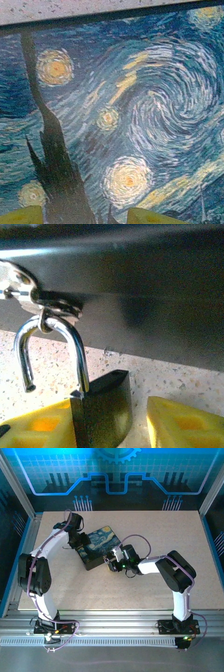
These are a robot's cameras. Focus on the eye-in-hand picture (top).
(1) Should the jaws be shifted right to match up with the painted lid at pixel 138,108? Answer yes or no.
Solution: Yes
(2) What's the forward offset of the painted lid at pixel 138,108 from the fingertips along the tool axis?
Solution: 48 mm
